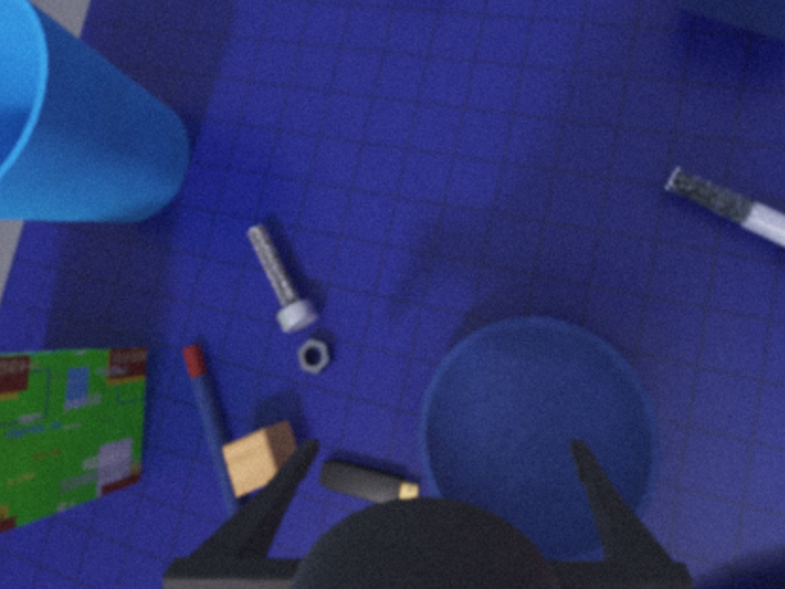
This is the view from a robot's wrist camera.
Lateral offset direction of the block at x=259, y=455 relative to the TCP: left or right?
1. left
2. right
1

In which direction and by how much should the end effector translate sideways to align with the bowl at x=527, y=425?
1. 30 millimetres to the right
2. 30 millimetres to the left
1

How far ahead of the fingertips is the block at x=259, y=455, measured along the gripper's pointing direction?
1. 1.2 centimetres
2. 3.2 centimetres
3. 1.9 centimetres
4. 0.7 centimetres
2

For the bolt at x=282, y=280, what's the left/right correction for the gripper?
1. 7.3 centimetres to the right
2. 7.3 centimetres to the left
2

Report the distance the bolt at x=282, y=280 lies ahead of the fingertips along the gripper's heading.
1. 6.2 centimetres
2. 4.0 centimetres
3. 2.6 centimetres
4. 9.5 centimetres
1

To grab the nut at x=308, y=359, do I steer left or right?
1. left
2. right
1

